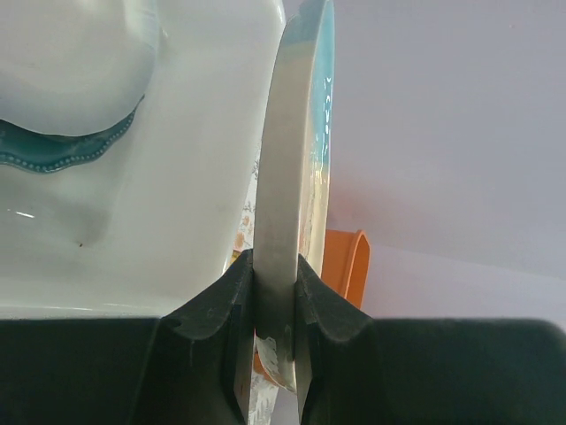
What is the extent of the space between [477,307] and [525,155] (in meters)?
0.572

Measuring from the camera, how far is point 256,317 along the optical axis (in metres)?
0.114

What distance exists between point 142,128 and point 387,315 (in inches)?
32.66

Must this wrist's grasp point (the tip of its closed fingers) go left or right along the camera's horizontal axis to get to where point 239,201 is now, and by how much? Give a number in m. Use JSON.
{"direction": "left", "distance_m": 0.032}

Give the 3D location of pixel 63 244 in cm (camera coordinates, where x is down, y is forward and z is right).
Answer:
(2.5, 29.5, -18.3)

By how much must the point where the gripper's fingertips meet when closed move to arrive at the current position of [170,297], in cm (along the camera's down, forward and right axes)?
(4.5, 11.8, -8.1)

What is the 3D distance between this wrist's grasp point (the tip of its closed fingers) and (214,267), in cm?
15.9

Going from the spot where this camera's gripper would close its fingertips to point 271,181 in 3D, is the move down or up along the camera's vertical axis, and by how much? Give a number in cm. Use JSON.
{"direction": "up", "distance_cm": 2.9}

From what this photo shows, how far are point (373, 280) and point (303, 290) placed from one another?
3.126 feet

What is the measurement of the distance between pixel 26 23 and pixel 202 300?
25.0 cm

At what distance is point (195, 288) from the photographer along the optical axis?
0.288 metres

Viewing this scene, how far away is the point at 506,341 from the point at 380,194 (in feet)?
2.313

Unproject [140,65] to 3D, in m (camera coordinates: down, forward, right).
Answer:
(-0.125, 0.286, -0.113)

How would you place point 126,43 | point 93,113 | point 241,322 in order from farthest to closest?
point 126,43
point 93,113
point 241,322

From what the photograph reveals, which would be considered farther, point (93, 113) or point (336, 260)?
point (336, 260)

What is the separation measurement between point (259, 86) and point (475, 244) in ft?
2.253

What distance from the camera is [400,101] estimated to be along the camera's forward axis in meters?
0.433

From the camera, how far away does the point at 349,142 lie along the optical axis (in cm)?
56.2

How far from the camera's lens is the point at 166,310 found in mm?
247

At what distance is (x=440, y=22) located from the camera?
12.48 inches

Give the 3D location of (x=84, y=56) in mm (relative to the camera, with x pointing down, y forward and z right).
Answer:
(-120, 258, -144)

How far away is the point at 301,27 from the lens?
0.390 feet

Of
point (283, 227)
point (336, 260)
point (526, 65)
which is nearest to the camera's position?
point (283, 227)

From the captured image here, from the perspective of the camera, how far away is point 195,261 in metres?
0.300

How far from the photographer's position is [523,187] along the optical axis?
0.518 metres

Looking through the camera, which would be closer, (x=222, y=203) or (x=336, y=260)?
(x=222, y=203)

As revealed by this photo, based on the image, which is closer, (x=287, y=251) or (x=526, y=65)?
(x=287, y=251)
